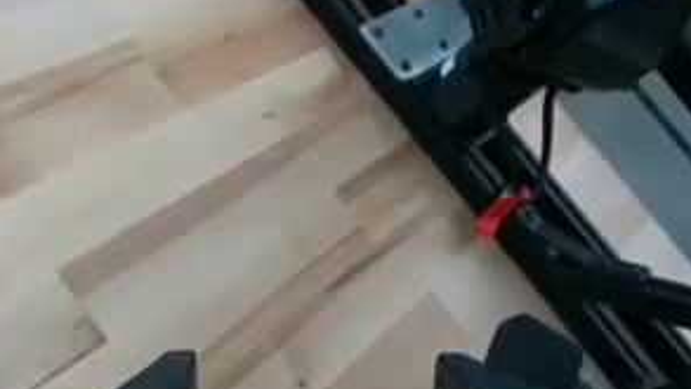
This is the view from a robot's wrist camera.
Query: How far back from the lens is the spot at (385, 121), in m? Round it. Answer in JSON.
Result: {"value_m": 0.55}
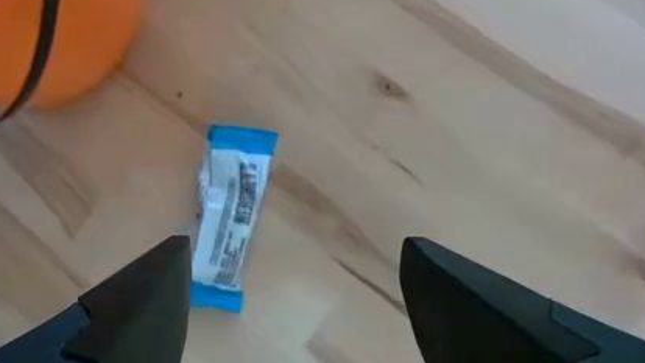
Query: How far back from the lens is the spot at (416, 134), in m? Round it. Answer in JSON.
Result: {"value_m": 0.25}
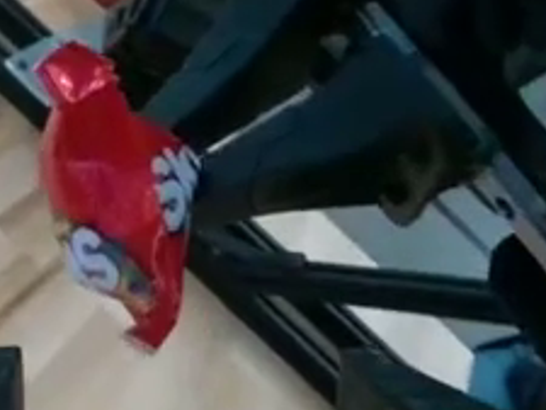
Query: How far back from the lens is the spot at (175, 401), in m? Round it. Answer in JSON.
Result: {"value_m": 0.48}
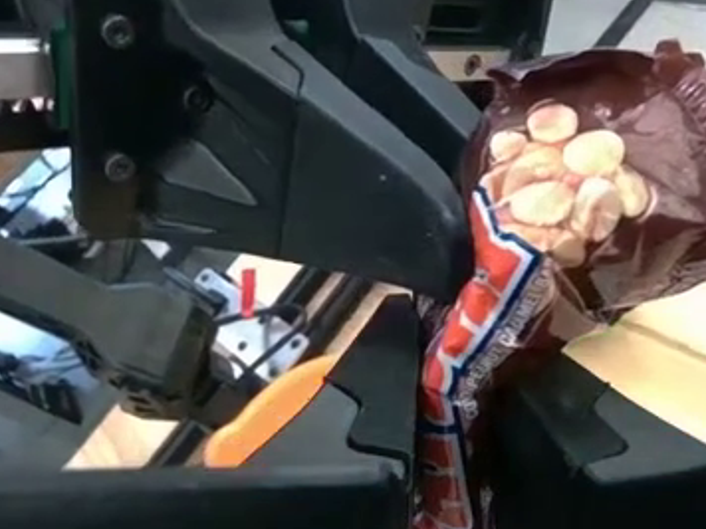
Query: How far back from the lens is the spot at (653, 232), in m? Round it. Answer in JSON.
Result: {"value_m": 0.07}
